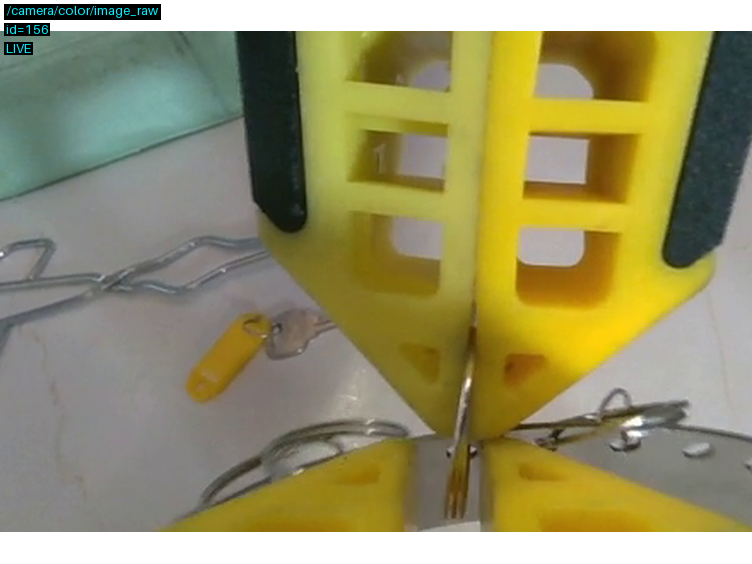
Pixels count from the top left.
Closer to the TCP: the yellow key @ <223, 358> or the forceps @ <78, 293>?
the yellow key

